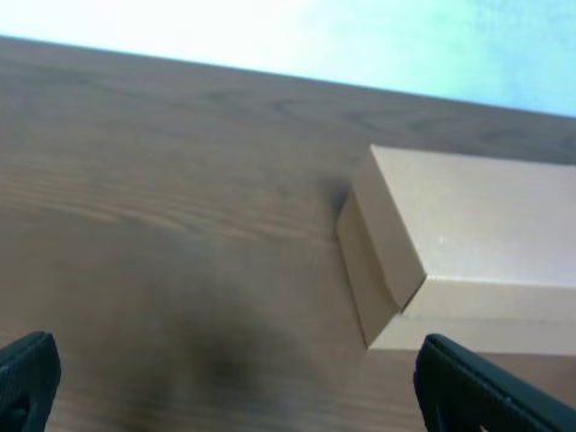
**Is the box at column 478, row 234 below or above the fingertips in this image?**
above

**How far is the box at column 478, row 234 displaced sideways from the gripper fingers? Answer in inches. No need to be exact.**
7 inches to the right

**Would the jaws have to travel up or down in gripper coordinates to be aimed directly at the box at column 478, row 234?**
down

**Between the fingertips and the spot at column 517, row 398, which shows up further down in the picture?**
the spot at column 517, row 398

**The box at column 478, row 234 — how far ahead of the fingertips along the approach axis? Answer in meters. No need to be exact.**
approximately 0.16 meters

